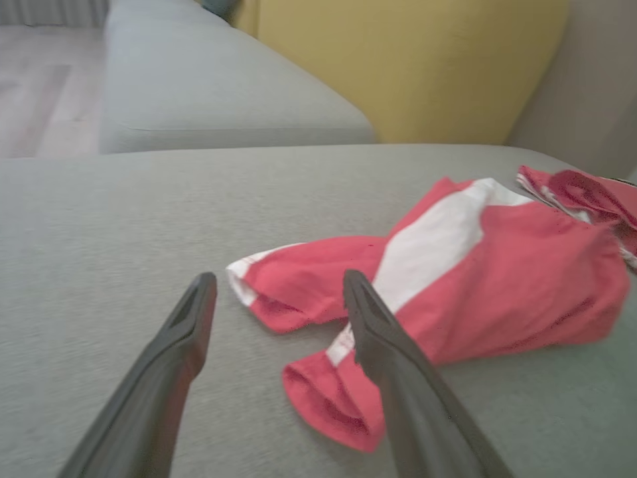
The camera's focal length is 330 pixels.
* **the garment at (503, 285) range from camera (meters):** 0.215
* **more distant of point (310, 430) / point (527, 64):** point (527, 64)
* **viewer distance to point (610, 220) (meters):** 0.397
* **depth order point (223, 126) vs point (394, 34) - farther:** point (394, 34)
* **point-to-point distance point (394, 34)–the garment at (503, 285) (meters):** 0.696
